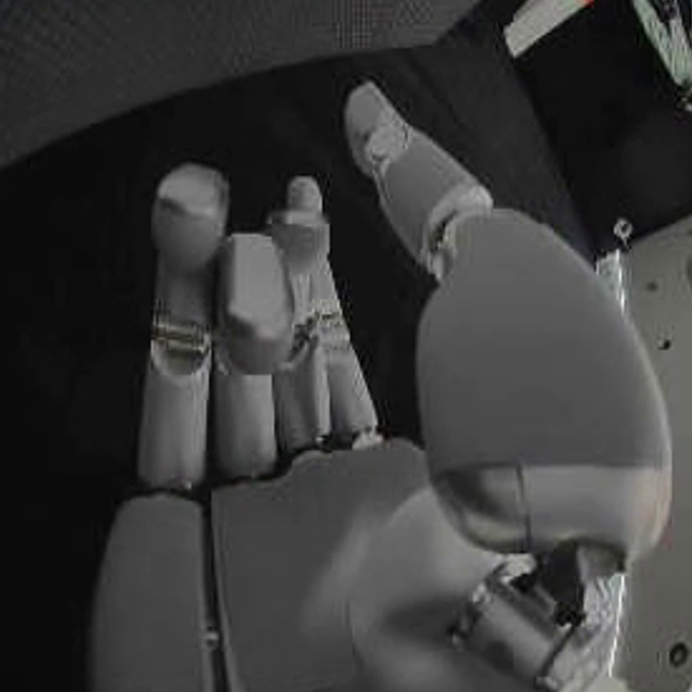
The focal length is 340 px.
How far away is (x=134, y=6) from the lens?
14.1 centimetres

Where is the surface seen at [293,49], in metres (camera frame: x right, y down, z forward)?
(-0.068, -0.267, 0.321)

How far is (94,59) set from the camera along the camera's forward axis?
0.506 ft

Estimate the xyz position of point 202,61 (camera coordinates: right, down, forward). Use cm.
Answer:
(-13.3, -19.0, 23.8)

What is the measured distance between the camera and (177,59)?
214 mm

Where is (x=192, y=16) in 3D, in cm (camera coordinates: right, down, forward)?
(-11.9, -18.2, 18.2)

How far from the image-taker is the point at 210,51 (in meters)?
0.23

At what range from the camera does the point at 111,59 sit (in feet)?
0.54

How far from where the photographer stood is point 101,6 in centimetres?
12.5

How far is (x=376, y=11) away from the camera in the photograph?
1.136 ft

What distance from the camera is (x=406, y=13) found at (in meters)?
0.41

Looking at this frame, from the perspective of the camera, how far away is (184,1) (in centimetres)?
16.5
